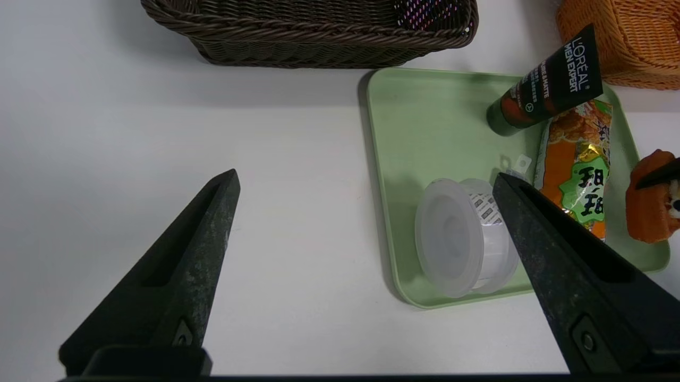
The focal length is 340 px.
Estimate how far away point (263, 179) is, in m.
0.340
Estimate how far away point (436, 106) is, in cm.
41.4
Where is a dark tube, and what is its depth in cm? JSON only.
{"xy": [560, 85], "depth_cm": 33.7}
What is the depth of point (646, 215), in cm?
38.9
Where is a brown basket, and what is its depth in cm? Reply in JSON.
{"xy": [289, 33], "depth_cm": 27.7}
